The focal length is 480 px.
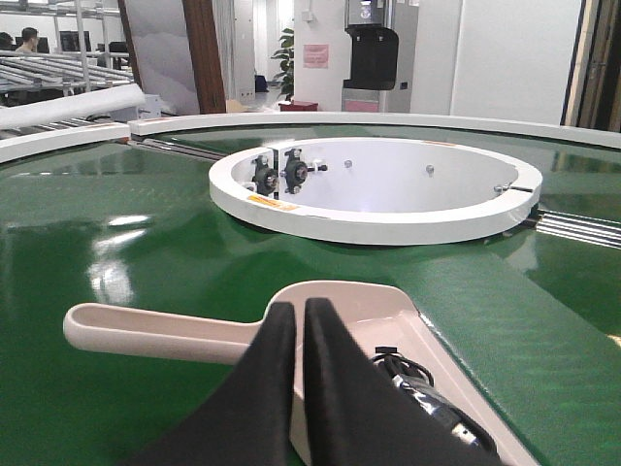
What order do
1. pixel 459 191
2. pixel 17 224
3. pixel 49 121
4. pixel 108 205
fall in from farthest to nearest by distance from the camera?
pixel 49 121
pixel 459 191
pixel 108 205
pixel 17 224

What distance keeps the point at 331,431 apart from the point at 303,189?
1.072 metres

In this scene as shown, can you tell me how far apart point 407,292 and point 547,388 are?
0.550ft

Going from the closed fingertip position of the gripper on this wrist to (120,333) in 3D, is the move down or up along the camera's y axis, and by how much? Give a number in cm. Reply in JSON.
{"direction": "down", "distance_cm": 4.3}

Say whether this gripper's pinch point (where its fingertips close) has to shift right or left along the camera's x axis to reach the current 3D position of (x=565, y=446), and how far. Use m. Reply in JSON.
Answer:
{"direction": "right", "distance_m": 0.176}

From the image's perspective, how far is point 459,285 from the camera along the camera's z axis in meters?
0.530

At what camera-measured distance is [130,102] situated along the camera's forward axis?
173.9 centimetres

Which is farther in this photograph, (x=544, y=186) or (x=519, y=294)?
(x=544, y=186)

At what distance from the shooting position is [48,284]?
0.522 meters

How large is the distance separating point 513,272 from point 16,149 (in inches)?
40.31

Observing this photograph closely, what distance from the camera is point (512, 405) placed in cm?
35.7

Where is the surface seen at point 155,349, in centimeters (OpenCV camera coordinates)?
(-8.8, 8.4, 29.7)

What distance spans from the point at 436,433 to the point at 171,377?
0.351m

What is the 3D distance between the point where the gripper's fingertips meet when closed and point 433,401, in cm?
23.1

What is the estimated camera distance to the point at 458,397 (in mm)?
357

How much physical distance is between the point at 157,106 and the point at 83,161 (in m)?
0.934

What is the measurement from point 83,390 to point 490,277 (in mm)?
428

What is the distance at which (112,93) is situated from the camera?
1.738 m

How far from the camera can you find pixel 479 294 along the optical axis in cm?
51.3

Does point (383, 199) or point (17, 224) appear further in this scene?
point (383, 199)

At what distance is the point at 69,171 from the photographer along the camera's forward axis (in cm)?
98.7

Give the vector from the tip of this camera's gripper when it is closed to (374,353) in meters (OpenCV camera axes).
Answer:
(0.063, 0.090, 0.288)

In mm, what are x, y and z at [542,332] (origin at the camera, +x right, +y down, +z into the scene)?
(225, 111, 447)

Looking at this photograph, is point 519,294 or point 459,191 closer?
point 519,294

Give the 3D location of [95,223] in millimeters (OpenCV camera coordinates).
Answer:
(-296, 17, 701)

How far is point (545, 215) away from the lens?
0.767 meters

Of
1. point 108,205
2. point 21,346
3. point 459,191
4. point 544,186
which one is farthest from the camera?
point 459,191
